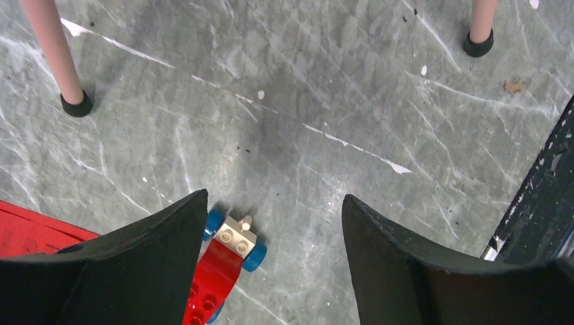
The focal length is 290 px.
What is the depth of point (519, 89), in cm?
25.7
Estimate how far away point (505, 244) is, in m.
0.28
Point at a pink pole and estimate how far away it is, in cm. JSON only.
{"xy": [51, 33], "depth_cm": 16.3}
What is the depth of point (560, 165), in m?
0.27
